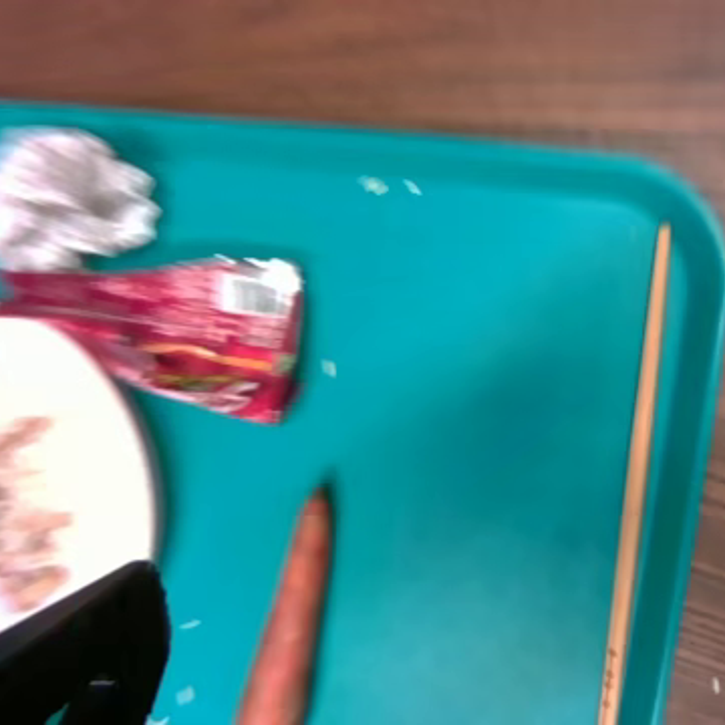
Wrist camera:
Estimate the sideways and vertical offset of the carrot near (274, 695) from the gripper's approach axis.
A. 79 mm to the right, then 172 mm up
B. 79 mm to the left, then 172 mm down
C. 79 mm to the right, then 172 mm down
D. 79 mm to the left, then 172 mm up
B
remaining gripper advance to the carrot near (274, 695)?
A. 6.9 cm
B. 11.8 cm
B
